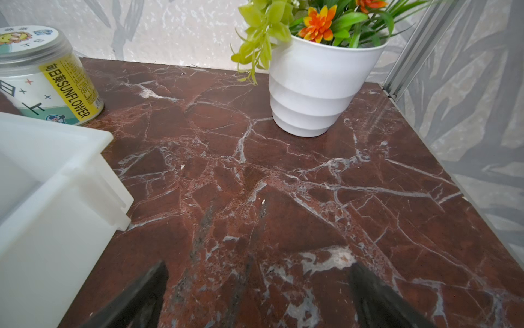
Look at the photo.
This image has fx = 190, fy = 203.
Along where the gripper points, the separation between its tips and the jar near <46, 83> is 15.8 centimetres.
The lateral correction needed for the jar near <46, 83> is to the left.
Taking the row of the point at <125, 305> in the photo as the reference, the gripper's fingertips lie above it.
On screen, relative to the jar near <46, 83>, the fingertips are lower.
